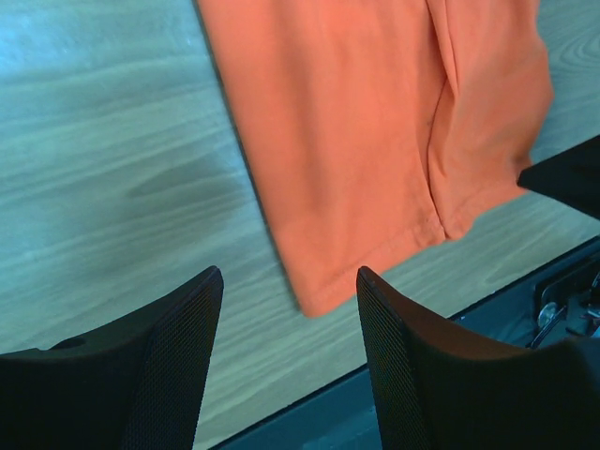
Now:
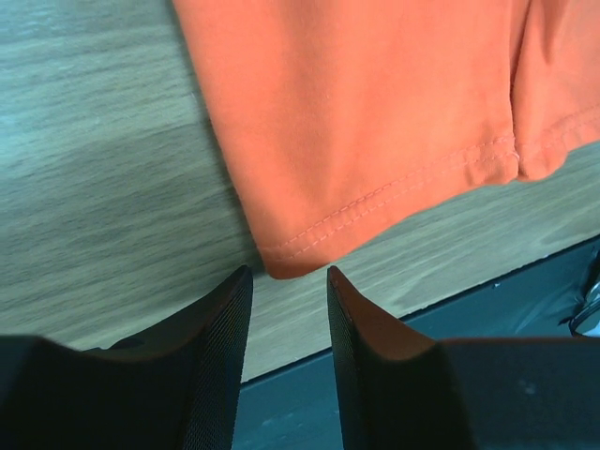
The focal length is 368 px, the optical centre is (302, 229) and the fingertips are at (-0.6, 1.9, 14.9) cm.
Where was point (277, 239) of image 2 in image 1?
[308, 291]
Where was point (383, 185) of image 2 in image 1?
[366, 253]
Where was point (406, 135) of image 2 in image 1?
[375, 223]
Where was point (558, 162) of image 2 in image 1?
[468, 226]
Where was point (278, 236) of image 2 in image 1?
[308, 289]
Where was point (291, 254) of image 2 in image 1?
[316, 299]
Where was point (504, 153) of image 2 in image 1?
[434, 226]
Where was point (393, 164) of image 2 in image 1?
[370, 240]
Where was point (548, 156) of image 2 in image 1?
[461, 223]
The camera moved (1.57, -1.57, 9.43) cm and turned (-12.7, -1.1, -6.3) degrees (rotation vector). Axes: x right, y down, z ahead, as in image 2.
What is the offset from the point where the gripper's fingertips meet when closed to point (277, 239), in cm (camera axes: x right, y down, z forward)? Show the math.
In image 1: (308, 291)
Lens distortion: small
Without the rotation = (308, 291) rotated by (12.7, 1.1, 6.3) degrees = (313, 210)
Shift in x = 313 - 277 = 36 px
Pixels from centre = 313 - 302 = 11 px
Depth = (focal length * move right - pixels from centre * move ahead) / shift = (368 * 1.57 - 11 * 9.43) / 36 = (577.76 - 103.73) / 36 = 474.03 / 36 = 13.2 cm
Right of the camera = (x - centre x) * depth / focal length = (277 - 302) * 13.2 / 368 = -0.9 cm
Down from the camera = (y - centre y) * depth / focal length = (239 - 229) * 13.2 / 368 = 0.4 cm
Offset = (right, down, depth) - fingertips = (-0.9, 0.4, 13.2) - (-0.6, 1.9, 14.9) = (-0.3, -1.5, -1.7) cm
If I closed now, would that point be between the fingertips? no
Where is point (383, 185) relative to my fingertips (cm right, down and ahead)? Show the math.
In image 1: (366, 253)
Lens distortion: small
Without the rotation = (366, 253) rotated by (12.7, 1.1, 6.3) degrees = (375, 178)
Shift in x = 375 - 383 = -8 px, too small to triangulate
Estimated depth ≈ 14.3 cm
Right of the camera = (x - centre x) * depth / focal length = (383 - 302) * 14.3 / 368 = 3.1 cm
Down from the camera = (y - centre y) * depth / focal length = (185 - 229) * 14.3 / 368 = -1.7 cm
Offset = (right, down, depth) - fingertips = (3.1, -1.7, 14.3) - (-0.6, 1.9, 14.9) = (3.7, -3.6, -0.6) cm
If I closed now, would that point be between the fingertips? no
